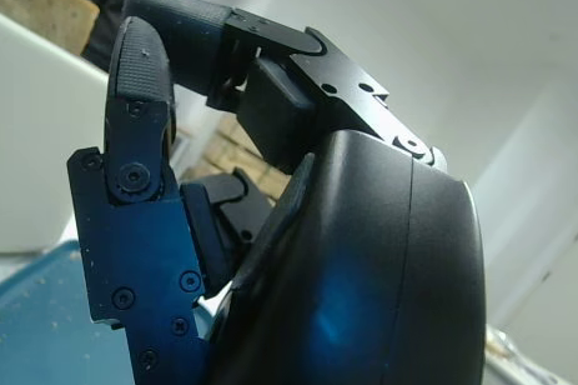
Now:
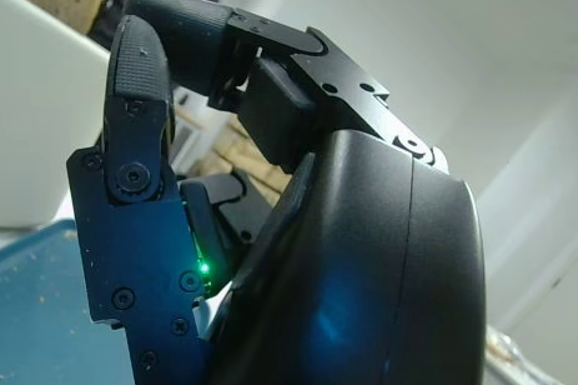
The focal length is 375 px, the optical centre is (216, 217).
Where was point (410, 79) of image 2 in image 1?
[395, 81]
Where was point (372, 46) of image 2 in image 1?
[357, 50]
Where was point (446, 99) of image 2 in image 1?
[431, 99]
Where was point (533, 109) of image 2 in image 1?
[517, 106]
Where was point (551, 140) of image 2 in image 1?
[535, 136]
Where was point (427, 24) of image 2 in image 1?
[410, 26]
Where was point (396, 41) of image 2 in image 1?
[380, 44]
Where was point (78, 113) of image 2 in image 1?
[82, 137]
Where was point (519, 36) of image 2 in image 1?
[500, 36]
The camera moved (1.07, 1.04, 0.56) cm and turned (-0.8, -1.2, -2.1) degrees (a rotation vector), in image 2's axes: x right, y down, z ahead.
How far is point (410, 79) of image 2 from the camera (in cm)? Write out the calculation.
Same point in image 1: (395, 81)
Lens distortion: small
Corrected for the turn = (395, 81) rotated by (0.8, 1.2, 2.1) degrees = (411, 80)
Disparity in x = 411 − 410 = 1 px, too small to triangulate
Depth by eye ≈ 302.8 cm
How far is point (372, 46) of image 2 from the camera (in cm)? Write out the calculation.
Same point in image 1: (357, 50)
Lens distortion: small
Corrected for the turn = (357, 50) rotated by (0.8, 1.2, 2.1) degrees = (373, 48)
Disparity in y = 48 − 46 = 2 px, too small to triangulate
Depth by eye ≈ 297.7 cm
